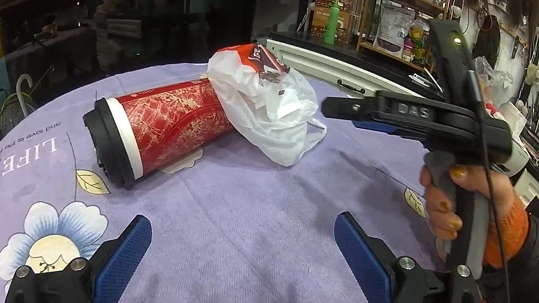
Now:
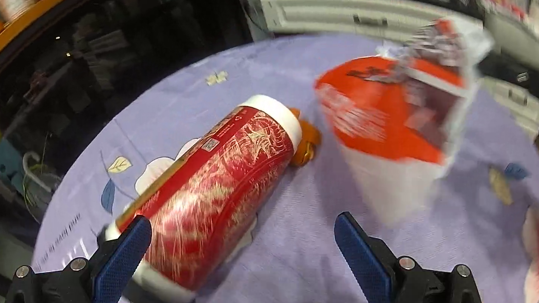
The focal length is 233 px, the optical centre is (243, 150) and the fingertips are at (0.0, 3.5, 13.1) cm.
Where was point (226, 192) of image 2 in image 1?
[195, 105]
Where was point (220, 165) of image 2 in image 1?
[197, 91]
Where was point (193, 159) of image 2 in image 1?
[183, 86]
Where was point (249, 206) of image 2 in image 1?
[204, 126]
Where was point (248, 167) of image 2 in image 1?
[213, 100]
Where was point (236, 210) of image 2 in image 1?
[195, 120]
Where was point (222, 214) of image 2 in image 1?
[186, 116]
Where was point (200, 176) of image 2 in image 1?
[183, 90]
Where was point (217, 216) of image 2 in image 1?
[183, 115]
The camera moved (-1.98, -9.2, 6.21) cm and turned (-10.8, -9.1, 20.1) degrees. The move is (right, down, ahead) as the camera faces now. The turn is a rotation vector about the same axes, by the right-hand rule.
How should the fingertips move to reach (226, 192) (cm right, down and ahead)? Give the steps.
Match in image 1: (195, 105)
Lens distortion: small
Without the rotation = (195, 105) rotated by (10.8, 9.1, -20.1) degrees = (210, 74)
Shift in y = 74 - 192 = -118 px
Pixels from centre = 74 - 150 = -76 px
Depth = (focal length · move down - pixels from centre · move ahead) / shift = (233 · (-9.2) - (-76) · 6.21) / (-118) = (-2143.6 - (-471.96)) / (-118) = -1671.64 / (-118) = 14.2 cm
Right of the camera = (x - centre x) · depth / focal length = (226 - 243) · 14.2 / 233 = -1.0 cm
Down from the camera = (y - centre y) · depth / focal length = (192 - 150) · 14.2 / 233 = 2.6 cm
From the fingertips = (right, down, depth) - fingertips = (-1.0, 2.6, 14.2) - (0.0, 3.5, 13.1) = (-1.0, -0.9, 1.1) cm
Is that point where the fingertips would close? maybe
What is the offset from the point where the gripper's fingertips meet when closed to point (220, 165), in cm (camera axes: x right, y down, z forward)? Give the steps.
Match in image 1: (197, 91)
Lens distortion: small
Without the rotation = (197, 91) rotated by (10.8, 9.1, -20.1) degrees = (207, 59)
Shift in y = 59 - 165 = -106 px
Pixels from centre = 59 - 150 = -91 px
Depth = (focal length · move down - pixels from centre · move ahead) / shift = (233 · (-9.2) - (-91) · 6.21) / (-106) = (-2143.6 - (-565.11)) / (-106) = -1578.49 / (-106) = 14.9 cm
Right of the camera = (x - centre x) · depth / focal length = (220 - 243) · 14.9 / 233 = -1.5 cm
Down from the camera = (y - centre y) · depth / focal length = (165 - 150) · 14.9 / 233 = 1.0 cm
From the fingertips = (right, down, depth) - fingertips = (-1.5, 1.0, 14.9) - (0.0, 3.5, 13.1) = (-1.5, -2.5, 1.8) cm
Is that point where the fingertips would close? no
